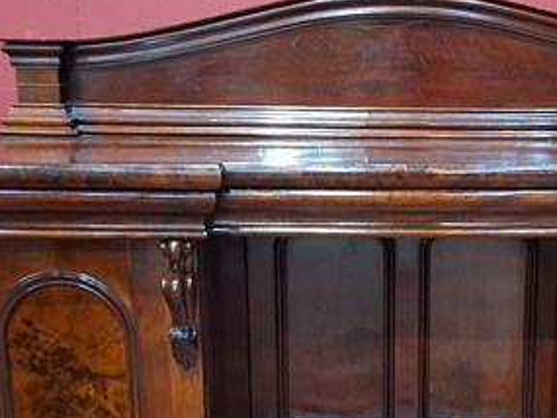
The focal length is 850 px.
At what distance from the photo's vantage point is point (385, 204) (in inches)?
63.4

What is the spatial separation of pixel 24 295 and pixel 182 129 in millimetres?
575

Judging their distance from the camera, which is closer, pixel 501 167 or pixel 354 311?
pixel 501 167

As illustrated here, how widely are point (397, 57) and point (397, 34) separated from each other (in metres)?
0.06

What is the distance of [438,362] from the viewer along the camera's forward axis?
2258mm

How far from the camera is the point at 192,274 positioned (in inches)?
67.3

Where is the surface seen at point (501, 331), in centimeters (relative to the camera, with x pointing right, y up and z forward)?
(60, -33, 221)

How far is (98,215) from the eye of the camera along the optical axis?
1689 mm

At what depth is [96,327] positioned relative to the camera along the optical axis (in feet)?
5.85

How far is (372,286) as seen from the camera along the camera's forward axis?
2.24m

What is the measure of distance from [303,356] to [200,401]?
577 mm

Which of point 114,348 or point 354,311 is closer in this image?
point 114,348

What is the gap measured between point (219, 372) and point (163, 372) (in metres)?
0.35

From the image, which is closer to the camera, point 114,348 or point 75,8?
point 114,348

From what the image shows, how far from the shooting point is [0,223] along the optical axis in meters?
1.71

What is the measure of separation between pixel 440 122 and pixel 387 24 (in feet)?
0.89

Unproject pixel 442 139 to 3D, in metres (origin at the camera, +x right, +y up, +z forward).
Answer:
(0.40, 0.17, 2.03)

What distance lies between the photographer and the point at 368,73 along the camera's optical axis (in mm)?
2103

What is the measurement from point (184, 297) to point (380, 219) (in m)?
0.42

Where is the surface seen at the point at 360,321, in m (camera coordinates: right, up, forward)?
(0.22, -0.30, 2.26)

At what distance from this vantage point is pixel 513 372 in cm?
223
